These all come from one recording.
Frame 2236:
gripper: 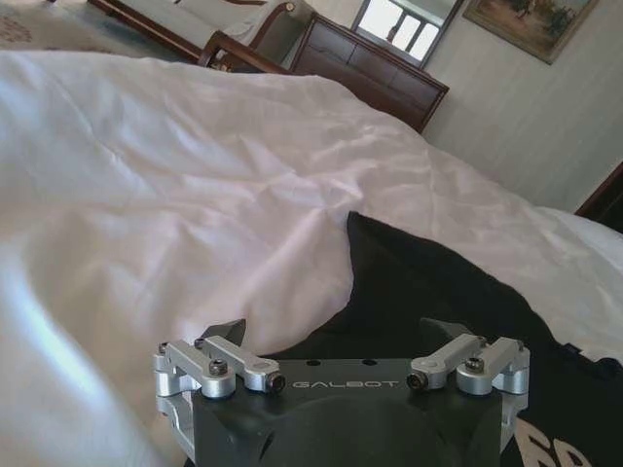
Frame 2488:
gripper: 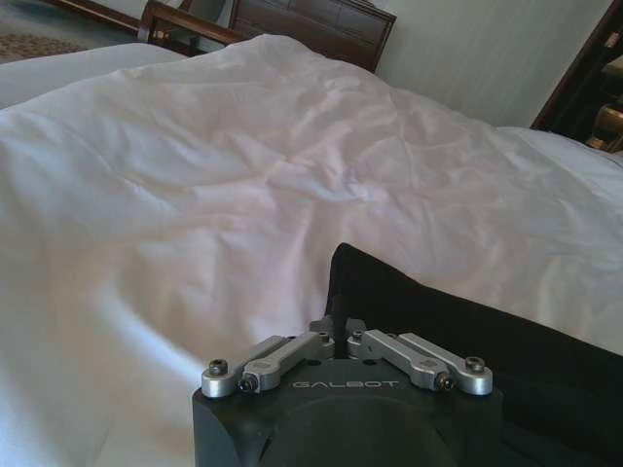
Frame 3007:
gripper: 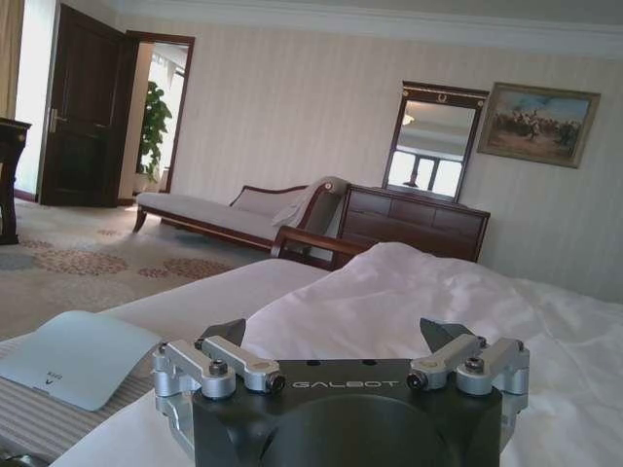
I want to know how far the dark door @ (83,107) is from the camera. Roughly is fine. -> 3.92 m
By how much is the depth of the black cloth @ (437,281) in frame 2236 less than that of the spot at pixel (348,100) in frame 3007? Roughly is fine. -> 3.24 m
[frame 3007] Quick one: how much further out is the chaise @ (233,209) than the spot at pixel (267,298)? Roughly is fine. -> 2.34 m
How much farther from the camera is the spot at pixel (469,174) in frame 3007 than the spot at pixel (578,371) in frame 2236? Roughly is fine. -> 2.98 m
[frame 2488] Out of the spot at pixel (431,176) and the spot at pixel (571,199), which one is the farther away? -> the spot at pixel (571,199)
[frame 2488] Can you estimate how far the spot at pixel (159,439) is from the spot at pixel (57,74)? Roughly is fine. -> 1.06 m
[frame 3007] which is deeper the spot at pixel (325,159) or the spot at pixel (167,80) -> the spot at pixel (167,80)
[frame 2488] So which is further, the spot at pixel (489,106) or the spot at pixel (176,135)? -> the spot at pixel (489,106)
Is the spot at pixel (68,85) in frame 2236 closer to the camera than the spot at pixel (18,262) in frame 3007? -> yep
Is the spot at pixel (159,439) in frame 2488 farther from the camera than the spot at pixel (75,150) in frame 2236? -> nope
